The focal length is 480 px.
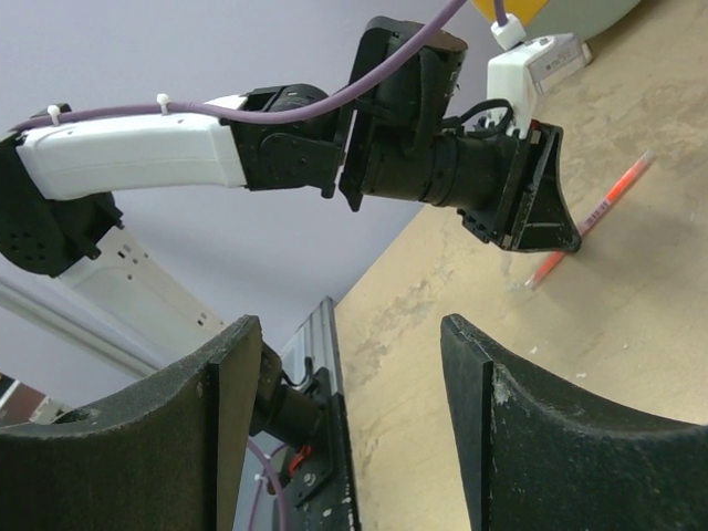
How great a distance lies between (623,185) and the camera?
41.6 cm

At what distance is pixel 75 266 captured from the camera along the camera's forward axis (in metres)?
0.435

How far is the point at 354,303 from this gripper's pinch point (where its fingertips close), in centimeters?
61.9

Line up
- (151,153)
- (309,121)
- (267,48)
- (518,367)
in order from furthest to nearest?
(267,48), (151,153), (309,121), (518,367)

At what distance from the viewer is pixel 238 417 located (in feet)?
0.378

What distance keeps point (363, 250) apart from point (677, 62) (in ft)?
1.661

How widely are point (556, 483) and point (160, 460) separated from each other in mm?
56

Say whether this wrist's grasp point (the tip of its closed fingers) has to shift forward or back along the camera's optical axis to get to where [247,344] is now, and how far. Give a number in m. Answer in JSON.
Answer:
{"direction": "back", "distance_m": 0.026}

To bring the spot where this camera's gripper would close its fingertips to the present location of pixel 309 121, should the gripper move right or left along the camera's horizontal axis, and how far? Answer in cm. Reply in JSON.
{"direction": "left", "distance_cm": 3.0}

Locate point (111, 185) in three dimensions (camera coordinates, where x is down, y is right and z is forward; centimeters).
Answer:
(-6.4, -19.5, 38.2)

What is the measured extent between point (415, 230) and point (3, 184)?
20.45 inches

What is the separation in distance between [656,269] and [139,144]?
0.390 metres

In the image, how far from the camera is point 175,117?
0.357 m

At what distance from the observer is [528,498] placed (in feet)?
0.240

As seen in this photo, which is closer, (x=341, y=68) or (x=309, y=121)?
(x=309, y=121)

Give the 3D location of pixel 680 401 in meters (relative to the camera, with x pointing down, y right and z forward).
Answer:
(0.079, 0.190, 0.274)

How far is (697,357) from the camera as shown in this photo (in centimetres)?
28.0

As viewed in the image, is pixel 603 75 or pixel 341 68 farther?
pixel 341 68

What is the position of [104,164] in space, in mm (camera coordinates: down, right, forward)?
(-79, -194, 370)

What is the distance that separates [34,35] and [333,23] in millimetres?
449

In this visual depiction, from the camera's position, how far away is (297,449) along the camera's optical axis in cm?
58.3

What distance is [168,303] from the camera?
484mm

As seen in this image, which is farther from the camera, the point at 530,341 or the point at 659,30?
the point at 659,30

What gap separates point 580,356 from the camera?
0.350m

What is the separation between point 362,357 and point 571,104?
0.410 m

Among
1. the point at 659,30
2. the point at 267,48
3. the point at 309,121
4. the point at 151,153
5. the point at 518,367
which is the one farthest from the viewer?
the point at 267,48

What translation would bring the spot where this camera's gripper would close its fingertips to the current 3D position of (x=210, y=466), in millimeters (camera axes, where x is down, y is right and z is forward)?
(22, -27, -55)
